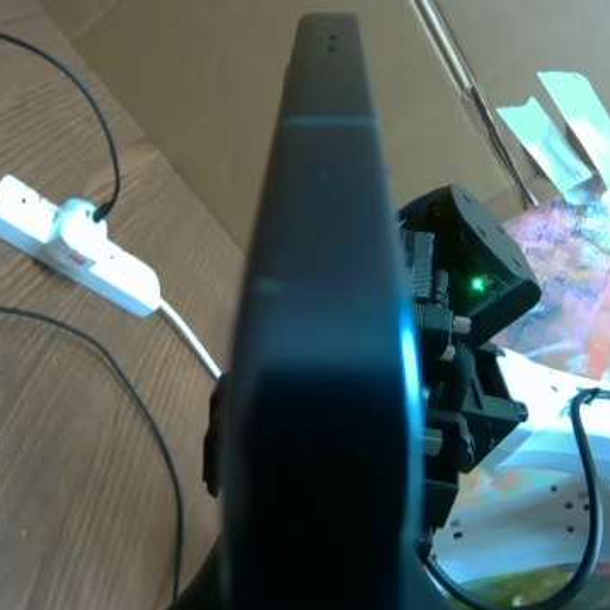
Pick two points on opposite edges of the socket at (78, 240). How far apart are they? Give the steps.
True span ≈ 6.3 cm
Endpoints: (61, 271), (91, 218)
Span in pixels = √((91 - 61)² + (271 - 218)²) = 61 px
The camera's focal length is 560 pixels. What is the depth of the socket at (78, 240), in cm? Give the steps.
Distance = focal length × true span / span in pixels = 560 × 6.3 / 61 = 57.8 cm
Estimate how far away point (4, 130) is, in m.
0.589
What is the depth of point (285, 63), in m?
0.787
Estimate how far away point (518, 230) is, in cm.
91.4
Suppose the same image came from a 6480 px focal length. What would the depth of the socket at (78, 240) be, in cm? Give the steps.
Distance = focal length × true span / span in pixels = 6480 × 6.3 / 61 = 669.2 cm
